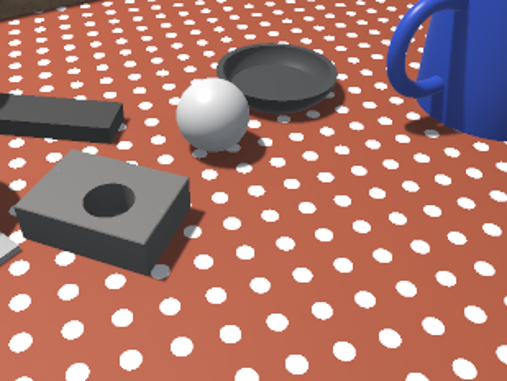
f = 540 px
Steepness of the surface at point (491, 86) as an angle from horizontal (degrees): 88
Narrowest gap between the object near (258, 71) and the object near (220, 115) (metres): 0.016
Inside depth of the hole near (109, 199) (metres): 0.017
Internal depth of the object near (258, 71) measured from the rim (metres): 0.011
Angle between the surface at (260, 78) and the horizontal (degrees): 0
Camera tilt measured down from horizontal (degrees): 40
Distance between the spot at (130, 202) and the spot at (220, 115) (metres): 0.064
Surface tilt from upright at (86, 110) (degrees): 90
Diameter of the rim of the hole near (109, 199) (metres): 0.023
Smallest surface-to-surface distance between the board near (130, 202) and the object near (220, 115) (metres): 0.034
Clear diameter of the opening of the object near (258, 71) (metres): 0.069
